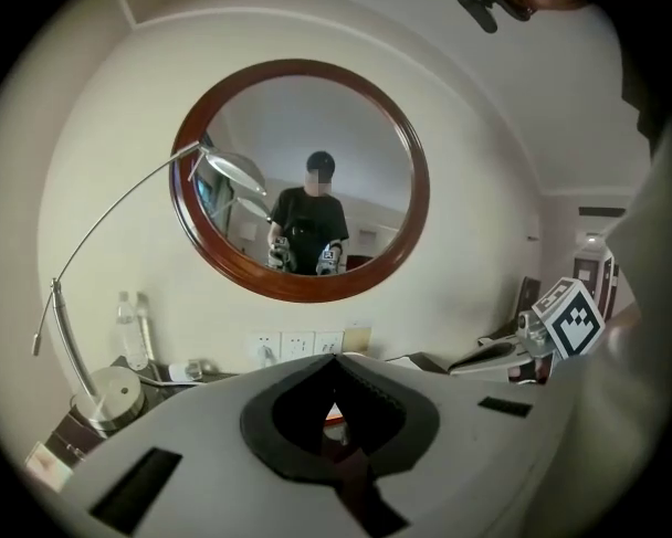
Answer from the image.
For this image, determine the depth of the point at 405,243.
53.2 cm.
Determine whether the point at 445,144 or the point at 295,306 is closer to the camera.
The point at 295,306.
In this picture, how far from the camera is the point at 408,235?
53.5 cm.
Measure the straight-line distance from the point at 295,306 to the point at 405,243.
39.8 cm.
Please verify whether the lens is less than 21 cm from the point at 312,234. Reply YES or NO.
NO.
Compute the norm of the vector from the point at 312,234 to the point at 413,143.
52.0 cm.
